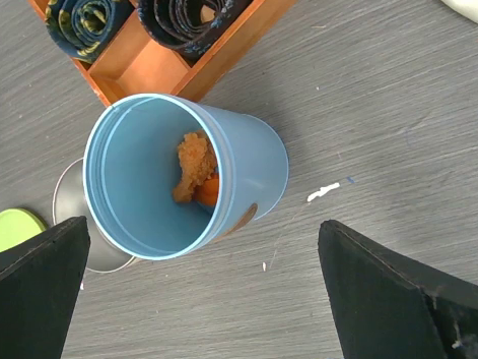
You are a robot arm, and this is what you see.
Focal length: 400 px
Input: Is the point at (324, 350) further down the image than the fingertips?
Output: yes
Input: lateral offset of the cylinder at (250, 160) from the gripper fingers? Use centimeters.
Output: right 3.1
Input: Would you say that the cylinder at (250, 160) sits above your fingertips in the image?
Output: yes
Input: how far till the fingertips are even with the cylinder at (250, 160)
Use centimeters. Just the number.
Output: 10.1
